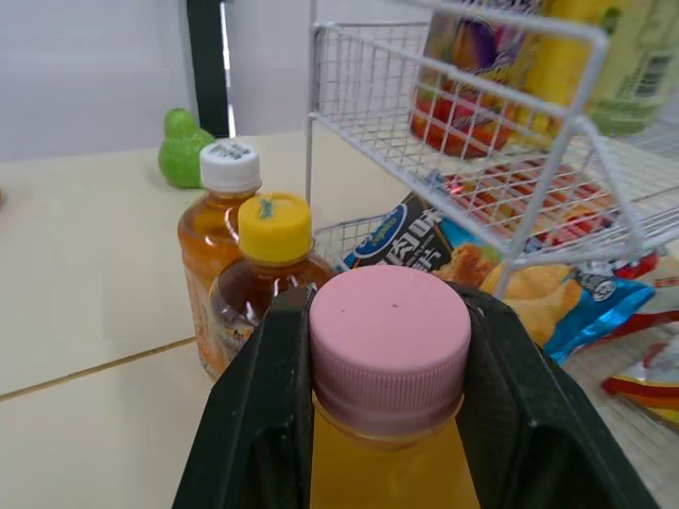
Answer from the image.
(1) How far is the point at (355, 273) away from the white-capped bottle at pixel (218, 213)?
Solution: 13.9 cm
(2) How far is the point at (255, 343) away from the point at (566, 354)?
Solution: 20.8 cm
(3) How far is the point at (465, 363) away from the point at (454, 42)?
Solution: 17.8 cm
